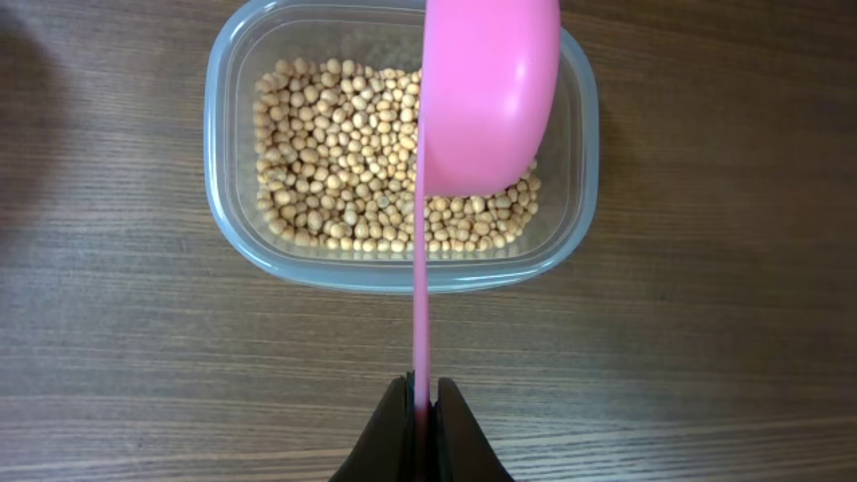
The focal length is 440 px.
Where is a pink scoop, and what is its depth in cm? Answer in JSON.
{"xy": [492, 38], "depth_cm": 9.6}
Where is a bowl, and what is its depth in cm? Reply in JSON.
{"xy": [364, 31], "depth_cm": 18.3}
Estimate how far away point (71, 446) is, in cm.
21.9
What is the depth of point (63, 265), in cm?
21.7
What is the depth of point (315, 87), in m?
0.204
